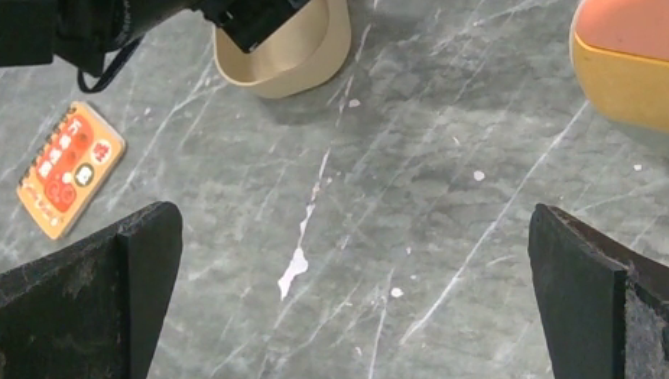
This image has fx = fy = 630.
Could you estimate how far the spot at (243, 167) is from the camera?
50 centimeters
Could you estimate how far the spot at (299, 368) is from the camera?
45 centimeters
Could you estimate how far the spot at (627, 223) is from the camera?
36 centimeters
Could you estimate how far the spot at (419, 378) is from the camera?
41 centimeters
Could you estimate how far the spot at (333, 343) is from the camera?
44 centimeters
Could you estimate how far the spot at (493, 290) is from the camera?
39 centimeters
